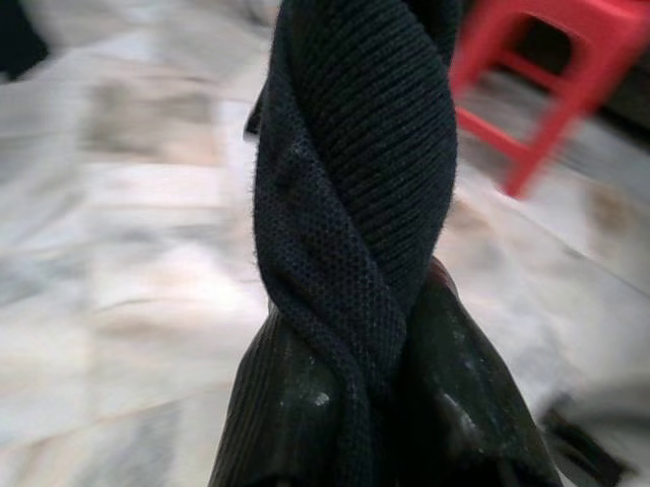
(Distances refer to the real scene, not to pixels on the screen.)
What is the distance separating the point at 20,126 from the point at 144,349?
1.908ft

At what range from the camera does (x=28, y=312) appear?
2.453 feet

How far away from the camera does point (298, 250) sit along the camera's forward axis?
0.193 feet

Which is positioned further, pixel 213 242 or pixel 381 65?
pixel 213 242

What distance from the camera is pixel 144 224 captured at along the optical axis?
2.708 feet

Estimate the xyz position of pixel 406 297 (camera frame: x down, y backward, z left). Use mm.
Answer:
(8, -62, -12)

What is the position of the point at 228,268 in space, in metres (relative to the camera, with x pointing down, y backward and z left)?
(0.048, -0.816, 0.200)

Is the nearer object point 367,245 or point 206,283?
point 367,245

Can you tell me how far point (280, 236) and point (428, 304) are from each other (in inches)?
0.97

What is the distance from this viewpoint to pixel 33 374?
27.96 inches

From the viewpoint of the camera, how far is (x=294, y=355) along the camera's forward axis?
55 mm

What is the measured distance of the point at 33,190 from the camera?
83.0cm

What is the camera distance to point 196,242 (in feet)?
2.706

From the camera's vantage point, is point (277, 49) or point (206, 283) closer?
point (277, 49)

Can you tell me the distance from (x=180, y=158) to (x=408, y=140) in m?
0.922

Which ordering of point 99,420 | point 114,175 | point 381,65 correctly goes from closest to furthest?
point 381,65 → point 99,420 → point 114,175

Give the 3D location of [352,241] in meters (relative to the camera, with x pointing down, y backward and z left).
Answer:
(0.000, -0.056, -0.003)

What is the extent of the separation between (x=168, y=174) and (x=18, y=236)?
303mm

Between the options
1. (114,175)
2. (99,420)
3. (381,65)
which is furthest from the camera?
(114,175)

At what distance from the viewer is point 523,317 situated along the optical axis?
2.770ft

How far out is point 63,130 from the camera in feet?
2.947

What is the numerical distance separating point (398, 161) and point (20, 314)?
2.972 ft
